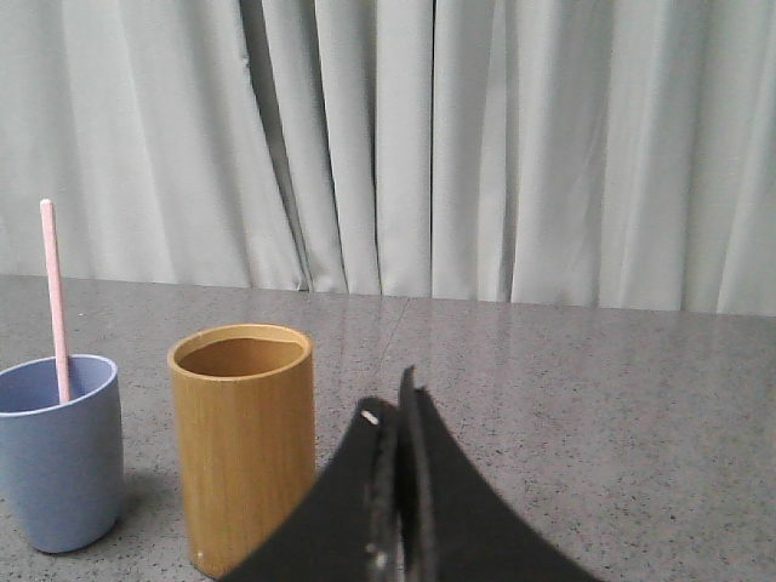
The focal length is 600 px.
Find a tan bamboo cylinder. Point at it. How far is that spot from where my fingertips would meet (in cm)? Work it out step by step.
Where the fingertips would meet: at (399, 440), depth ≈ 11.7 cm
Tan bamboo cylinder: at (246, 387), depth ≈ 31.4 cm
Forward = object depth − fingertip depth = 31.4 − 11.7 = 19.7 cm
Right of the fingertips ≈ -7.5 cm
Down from the fingertips ≈ 2.6 cm
Total distance = √(forward² + right² + down²) = √(19.7² + (-7.5)² + 2.6²) = 21.2 cm
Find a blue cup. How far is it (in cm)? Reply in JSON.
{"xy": [61, 449], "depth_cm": 34.6}
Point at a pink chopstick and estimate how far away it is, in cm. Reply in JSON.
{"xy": [46, 206], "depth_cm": 40.4}
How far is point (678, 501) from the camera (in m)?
0.416
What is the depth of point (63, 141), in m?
0.873
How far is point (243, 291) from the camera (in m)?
0.858
